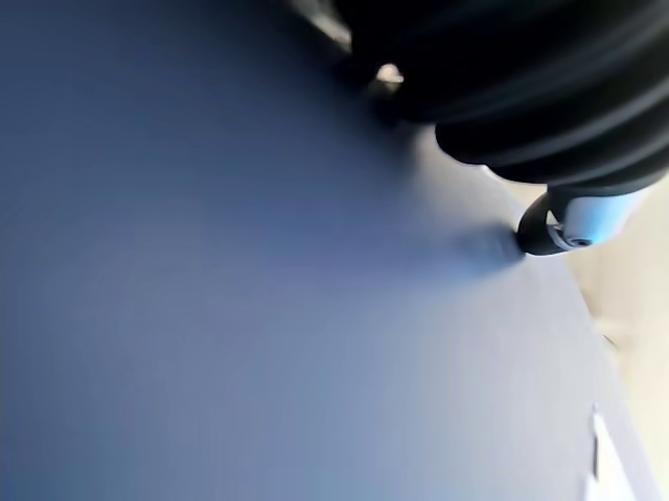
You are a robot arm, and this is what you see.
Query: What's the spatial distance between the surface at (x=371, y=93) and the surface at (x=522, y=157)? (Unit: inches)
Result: 1.3
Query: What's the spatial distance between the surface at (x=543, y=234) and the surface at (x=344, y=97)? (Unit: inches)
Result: 3.6
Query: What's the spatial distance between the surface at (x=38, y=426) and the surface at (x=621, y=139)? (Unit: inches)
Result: 4.8
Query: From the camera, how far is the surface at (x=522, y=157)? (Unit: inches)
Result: 2.4
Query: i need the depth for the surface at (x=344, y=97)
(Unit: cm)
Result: 6.4
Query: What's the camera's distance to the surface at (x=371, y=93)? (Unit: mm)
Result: 71
